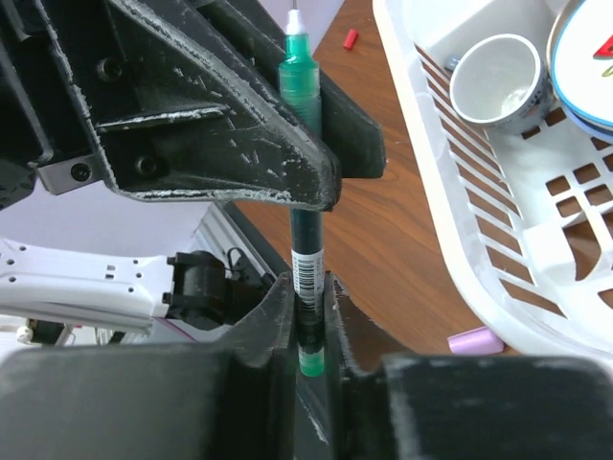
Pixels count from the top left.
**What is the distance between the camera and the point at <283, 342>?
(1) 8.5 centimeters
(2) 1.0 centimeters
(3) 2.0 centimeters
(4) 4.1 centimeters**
(1) 8.5 centimeters

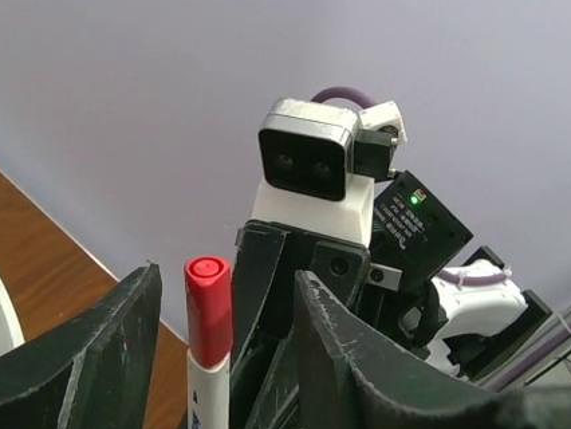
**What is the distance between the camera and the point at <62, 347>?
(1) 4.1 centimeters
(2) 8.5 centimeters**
(2) 8.5 centimeters

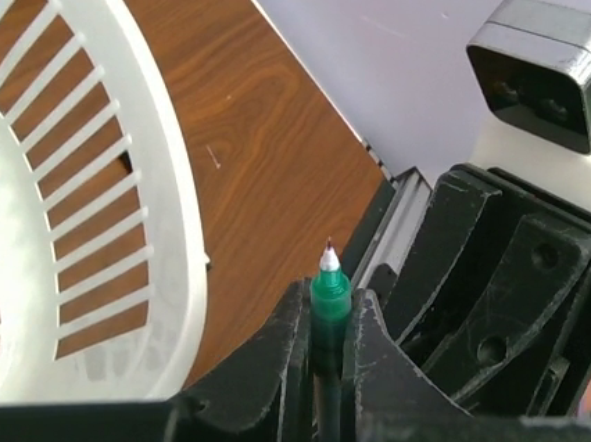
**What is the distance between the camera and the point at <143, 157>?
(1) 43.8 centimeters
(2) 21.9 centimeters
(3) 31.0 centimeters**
(3) 31.0 centimeters

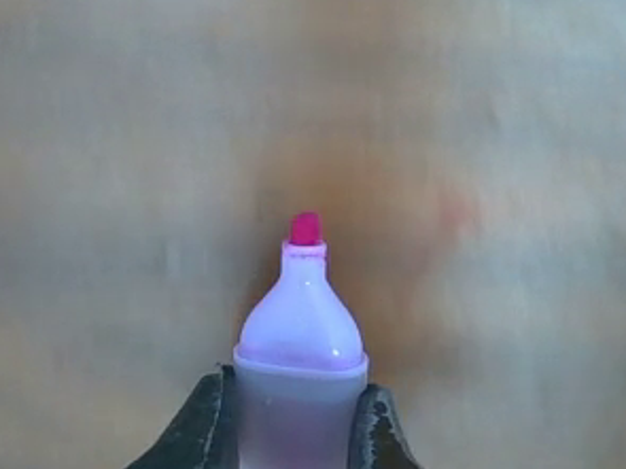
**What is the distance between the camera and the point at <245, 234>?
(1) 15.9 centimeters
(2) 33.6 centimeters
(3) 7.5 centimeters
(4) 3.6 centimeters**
(1) 15.9 centimeters

